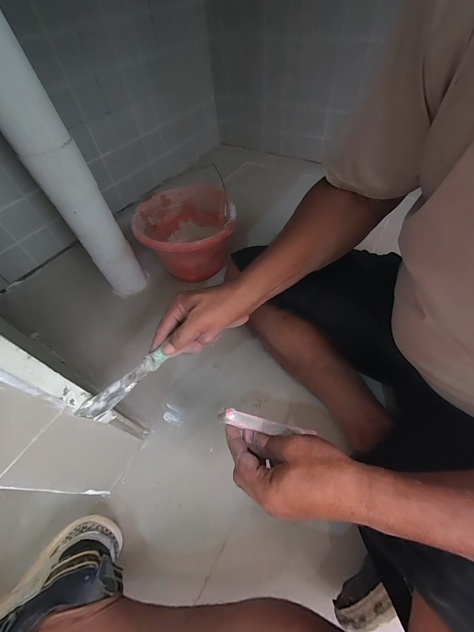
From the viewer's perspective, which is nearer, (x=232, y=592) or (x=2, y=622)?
(x=2, y=622)

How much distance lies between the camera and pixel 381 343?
1.613 feet

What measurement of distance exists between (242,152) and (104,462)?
4.021 feet

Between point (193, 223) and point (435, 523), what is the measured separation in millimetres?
740

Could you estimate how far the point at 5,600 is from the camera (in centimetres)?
32.5

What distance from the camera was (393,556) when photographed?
0.250 meters

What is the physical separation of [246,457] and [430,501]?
0.162m

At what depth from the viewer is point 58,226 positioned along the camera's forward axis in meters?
0.741

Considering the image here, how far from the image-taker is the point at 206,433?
0.479m

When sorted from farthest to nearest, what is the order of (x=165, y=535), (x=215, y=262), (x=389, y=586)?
(x=215, y=262), (x=165, y=535), (x=389, y=586)

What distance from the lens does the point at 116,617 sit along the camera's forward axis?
284 mm

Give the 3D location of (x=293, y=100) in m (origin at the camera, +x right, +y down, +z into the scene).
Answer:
(0.200, -0.769, 0.932)

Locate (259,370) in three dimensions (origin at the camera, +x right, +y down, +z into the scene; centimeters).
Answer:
(4.7, 11.6, 55.2)

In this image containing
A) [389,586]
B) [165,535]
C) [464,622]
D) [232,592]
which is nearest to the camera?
[464,622]

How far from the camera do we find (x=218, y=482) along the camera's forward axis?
43.2cm

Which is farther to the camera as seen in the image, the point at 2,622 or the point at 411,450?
the point at 411,450

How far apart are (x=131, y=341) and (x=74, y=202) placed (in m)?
0.312

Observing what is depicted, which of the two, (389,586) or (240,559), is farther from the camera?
(240,559)

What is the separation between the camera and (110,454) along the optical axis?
45.9cm

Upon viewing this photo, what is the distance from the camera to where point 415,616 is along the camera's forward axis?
8.55 inches

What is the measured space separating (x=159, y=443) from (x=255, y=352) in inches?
10.12

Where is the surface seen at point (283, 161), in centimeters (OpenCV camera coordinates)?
(18.9, -62.7, 106.1)

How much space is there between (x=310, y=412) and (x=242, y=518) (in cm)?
20.3
